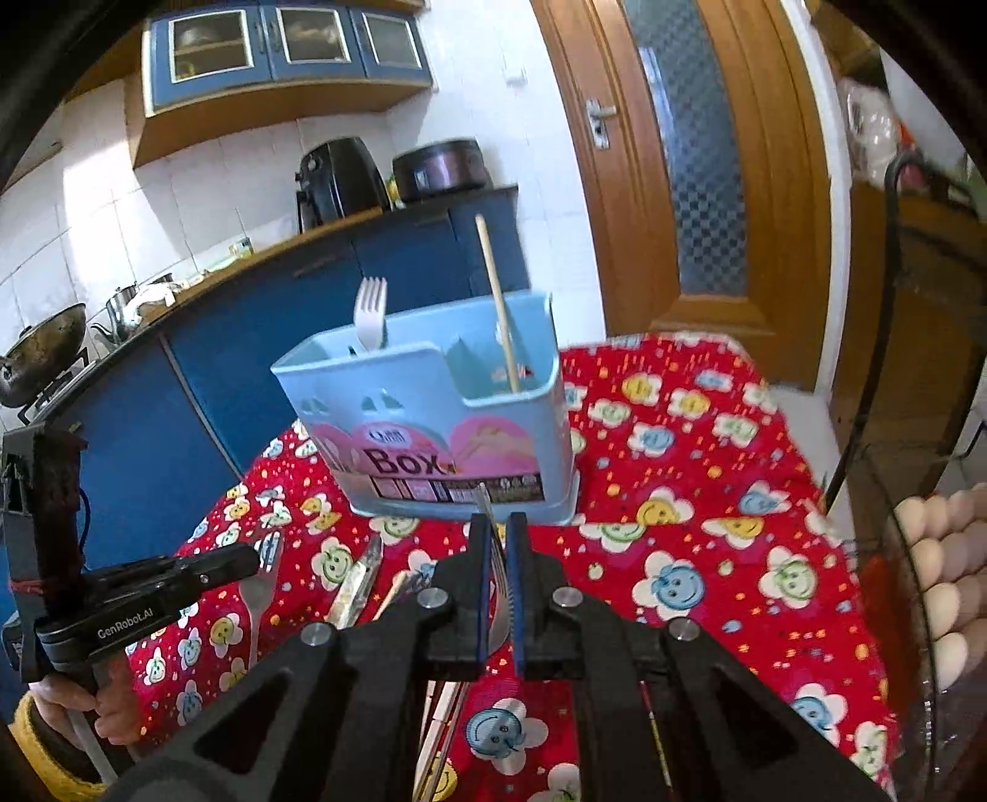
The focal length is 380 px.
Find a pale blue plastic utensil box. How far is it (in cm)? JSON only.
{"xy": [432, 425], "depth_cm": 21.1}
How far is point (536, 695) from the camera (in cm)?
15.1
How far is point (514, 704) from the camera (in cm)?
14.9
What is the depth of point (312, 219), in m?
0.886
